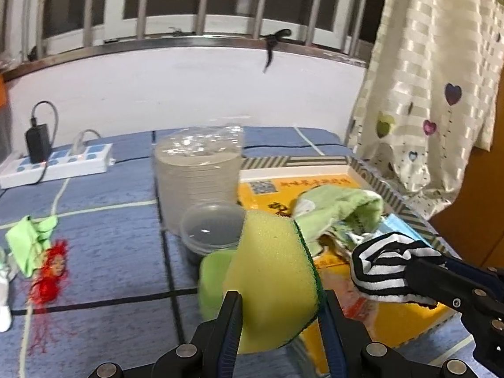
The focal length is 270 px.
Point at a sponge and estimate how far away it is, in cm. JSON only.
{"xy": [272, 271], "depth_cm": 10.5}
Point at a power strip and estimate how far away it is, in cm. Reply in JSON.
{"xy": [96, 158], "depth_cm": 38.2}
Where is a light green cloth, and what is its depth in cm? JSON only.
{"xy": [345, 214], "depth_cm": 26.8}
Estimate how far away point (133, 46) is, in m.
0.46
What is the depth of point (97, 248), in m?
0.27
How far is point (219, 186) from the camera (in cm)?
26.7
